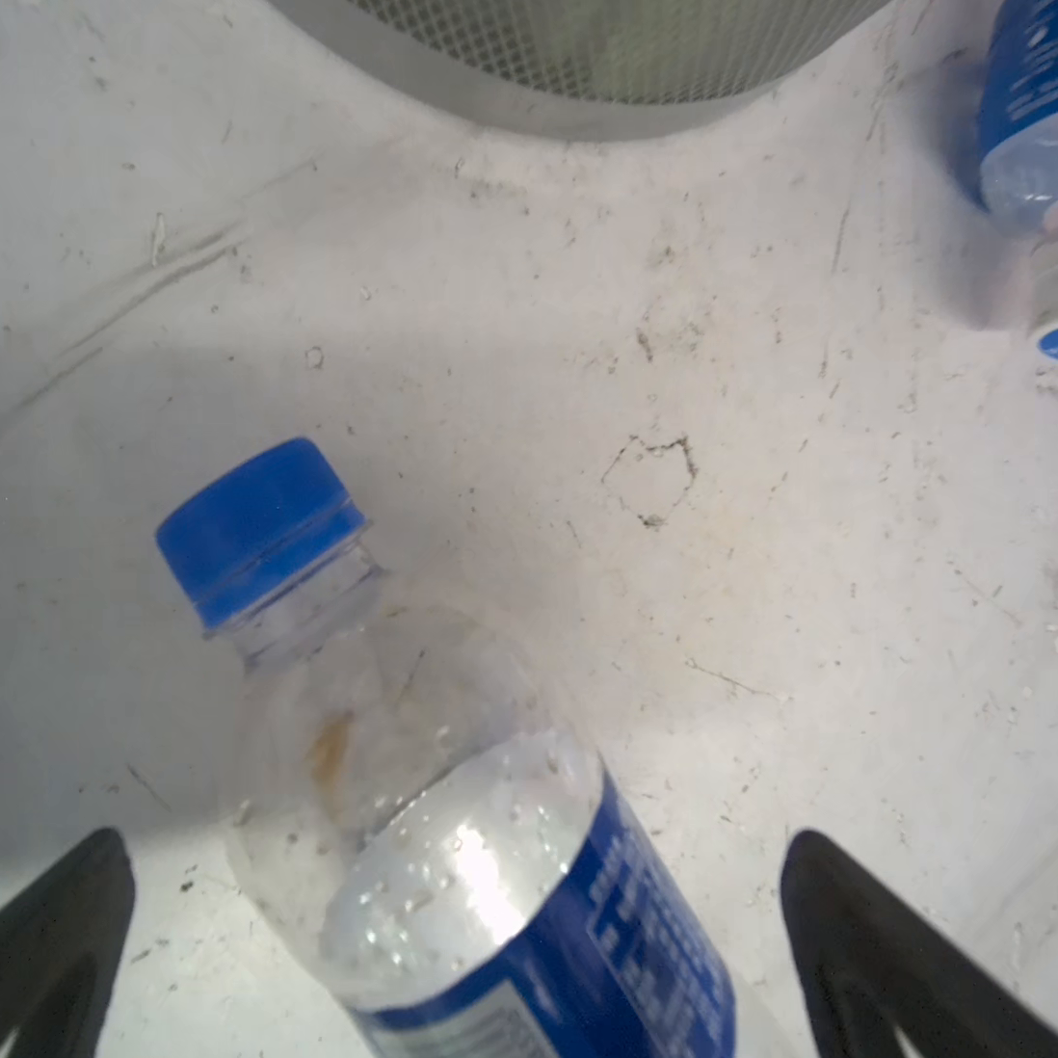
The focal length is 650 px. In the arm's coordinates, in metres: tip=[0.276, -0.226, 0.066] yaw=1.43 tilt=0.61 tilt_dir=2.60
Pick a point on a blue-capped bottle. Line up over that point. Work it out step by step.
Blue-capped bottle: at (456, 831)
Where the gripper would land: (466, 867)
Gap right in the image ~ -0.003 m
Gap up in the image ~ 0.007 m
Image right, in the arm's axes = (cos(yaw), sin(yaw)) = (cos(1.43), sin(1.43)) = (0.140, 0.990)
Image up, in the arm's axes = (-sin(yaw), cos(yaw)) = (-0.990, 0.140)
Move = gap right * image right + gap up * image up = -0.003 * (0.140, 0.990) + 0.007 * (-0.990, 0.140) = (-0.007, -0.002) m
New position = tip + move = (0.276, -0.226) + (-0.007, -0.002) = (0.269, -0.228) m
Length of the move = sqrt((-0.007)**2 + (-0.002)**2) = 0.007 m
Lined up before the move (within 0.02 m)? 0.007 < 0.02, so yes
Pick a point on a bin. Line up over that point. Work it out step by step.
Bin: at (606, 31)
Where the gripper would land: (466, 867)
Gap right in the image ~ 0.029 m
Gap up in the image ~ 0.132 m
Image right, in the arm's axes = (cos(yaw), sin(yaw)) = (cos(1.43), sin(1.43)) = (0.140, 0.990)
Image up, in the arm's axes = (-sin(yaw), cos(yaw)) = (-0.990, 0.140)
Move = gap right * image right + gap up * image up = 0.029 * (0.140, 0.990) + 0.132 * (-0.990, 0.140) = (-0.127, 0.047) m
New position = tip + move = (0.276, -0.226) + (-0.127, 0.047) = (0.149, -0.179) m
Length of the move = sqrt((-0.127)**2 + 0.047**2) = 0.135 m
Lined up before the move (within 0.02 m)? 0.135 >= 0.02, so no
